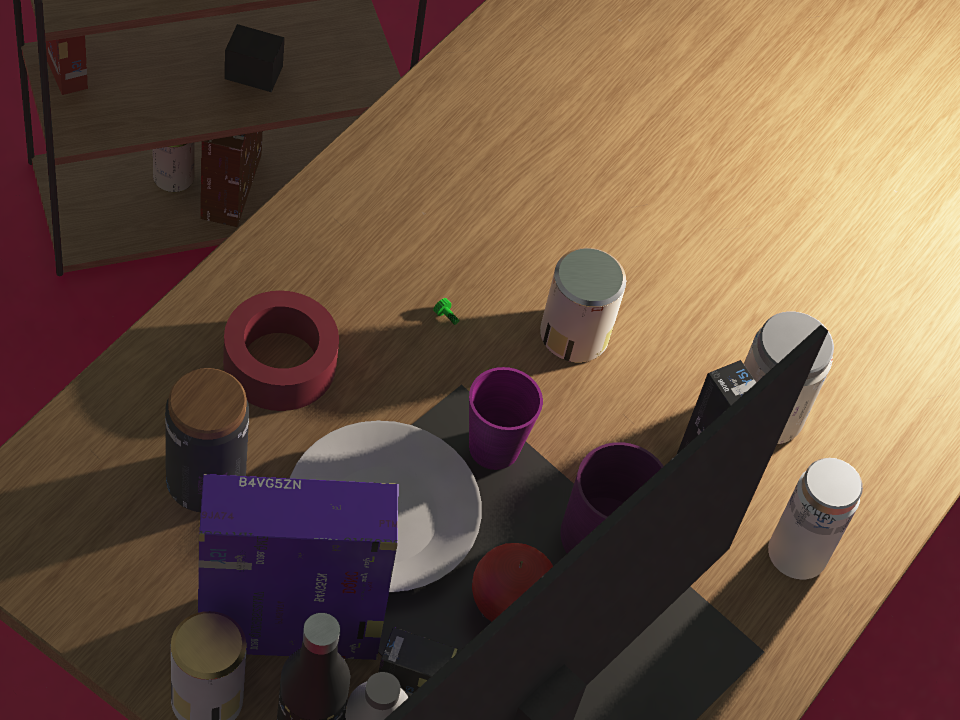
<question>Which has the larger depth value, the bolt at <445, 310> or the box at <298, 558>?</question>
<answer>The bolt</answer>
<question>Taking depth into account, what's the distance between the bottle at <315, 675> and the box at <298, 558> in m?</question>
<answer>Around 0.10 m</answer>
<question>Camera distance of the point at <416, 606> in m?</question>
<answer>Around 2.02 m</answer>
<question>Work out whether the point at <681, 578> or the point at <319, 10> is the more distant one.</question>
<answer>The point at <319, 10></answer>
